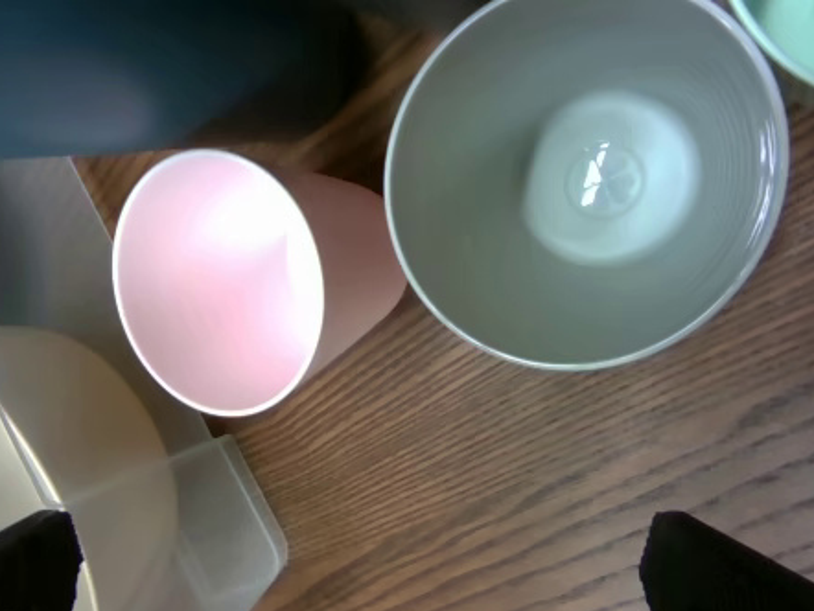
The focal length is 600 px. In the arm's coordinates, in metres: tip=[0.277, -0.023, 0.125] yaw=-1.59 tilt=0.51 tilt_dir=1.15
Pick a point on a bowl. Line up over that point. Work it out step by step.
Bowl: at (588, 155)
Spot straight below the gripper: (528, 347)
Offset right in the image ≈ 0.015 m
Offset up in the image ≈ 0.065 m
Image right, in the arm's axes = (cos(yaw), sin(yaw)) = (cos(-1.59), sin(-1.59)) = (-0.019, -1.000)
Image up, in the arm's axes = (-sin(yaw), cos(yaw)) = (1.000, -0.019)
Move = offset right × image right + offset up × image up = 0.015 × (-0.019, -1.000) + 0.065 × (1.000, -0.019) = (0.065, -0.016) m
Target = tip + move = (0.277, -0.023) + (0.065, -0.016) = (0.342, -0.039) m
Length of the move = √(0.065² + (-0.016)²) = 0.067 m
Lined up to begin with (within 0.02 m)? 0.067 ≥ 0.02, so no
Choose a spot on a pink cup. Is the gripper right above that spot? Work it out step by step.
Pink cup: at (256, 273)
Spot straight below the gripper: (528, 347)
Offset right in the image ≈ -0.091 m
Offset up in the image ≈ 0.023 m
Image right, in the arm's axes = (cos(yaw), sin(yaw)) = (cos(-1.59), sin(-1.59)) = (-0.019, -1.000)
Image up, in the arm's axes = (-sin(yaw), cos(yaw)) = (1.000, -0.019)
Move = offset right × image right + offset up × image up = -0.091 × (-0.019, -1.000) + 0.023 × (1.000, -0.019) = (0.025, 0.091) m
Target = tip + move = (0.277, -0.023) + (0.025, 0.091) = (0.302, 0.068) m
Length of the move = √(0.025² + 0.091²) = 0.094 m
Lined up (within 0.02 m)? 0.094 ≥ 0.02, so no
